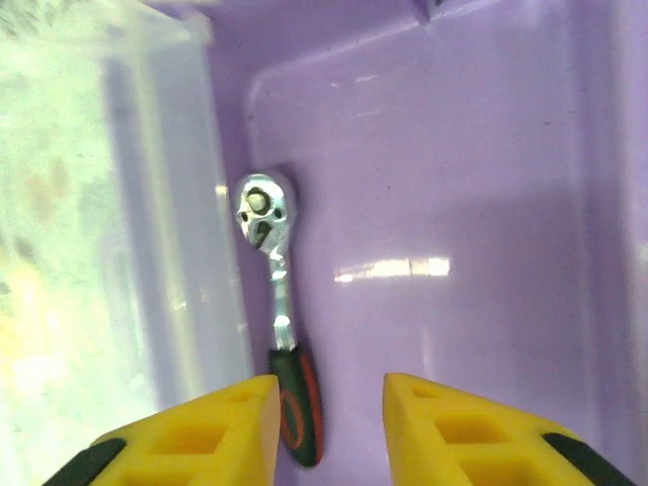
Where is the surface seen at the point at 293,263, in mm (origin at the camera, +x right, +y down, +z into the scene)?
(-17, 10, 196)

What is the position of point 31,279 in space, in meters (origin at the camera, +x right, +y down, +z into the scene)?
(-0.238, 0.030, 0.315)

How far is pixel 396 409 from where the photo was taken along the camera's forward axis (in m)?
0.08

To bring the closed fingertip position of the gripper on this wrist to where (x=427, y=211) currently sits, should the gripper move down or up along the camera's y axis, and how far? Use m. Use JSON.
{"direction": "up", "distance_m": 0.048}

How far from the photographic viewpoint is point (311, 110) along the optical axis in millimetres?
178

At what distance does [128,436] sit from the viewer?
0.06m

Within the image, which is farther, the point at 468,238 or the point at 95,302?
the point at 95,302

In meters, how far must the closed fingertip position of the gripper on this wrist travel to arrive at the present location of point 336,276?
0.09

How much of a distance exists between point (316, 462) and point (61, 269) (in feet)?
0.83

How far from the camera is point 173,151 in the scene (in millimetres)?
227

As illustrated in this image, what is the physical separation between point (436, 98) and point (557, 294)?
84mm

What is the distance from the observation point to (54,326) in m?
0.33

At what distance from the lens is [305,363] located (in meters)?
0.19

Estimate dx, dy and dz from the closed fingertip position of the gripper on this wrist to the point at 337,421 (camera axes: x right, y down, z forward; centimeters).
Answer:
(0.4, 5.4, 10.3)

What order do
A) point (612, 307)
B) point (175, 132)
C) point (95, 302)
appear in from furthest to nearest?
point (95, 302) > point (175, 132) > point (612, 307)

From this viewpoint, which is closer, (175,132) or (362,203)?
(362,203)

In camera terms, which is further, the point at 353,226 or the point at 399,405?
the point at 353,226

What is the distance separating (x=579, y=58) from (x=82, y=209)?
0.31 meters

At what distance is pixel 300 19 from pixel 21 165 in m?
0.29

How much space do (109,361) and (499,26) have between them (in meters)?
0.32

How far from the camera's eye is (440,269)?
6.28 inches

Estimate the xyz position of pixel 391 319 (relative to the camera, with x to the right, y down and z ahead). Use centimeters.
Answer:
(2.8, 3.4, 17.4)

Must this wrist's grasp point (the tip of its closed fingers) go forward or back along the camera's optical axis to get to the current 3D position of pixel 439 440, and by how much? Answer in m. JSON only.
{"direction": "back", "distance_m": 0.031}

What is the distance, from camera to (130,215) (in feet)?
0.84

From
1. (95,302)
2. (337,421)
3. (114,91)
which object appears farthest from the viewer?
(95,302)

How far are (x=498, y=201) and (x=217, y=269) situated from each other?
151mm

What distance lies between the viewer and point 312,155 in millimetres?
181
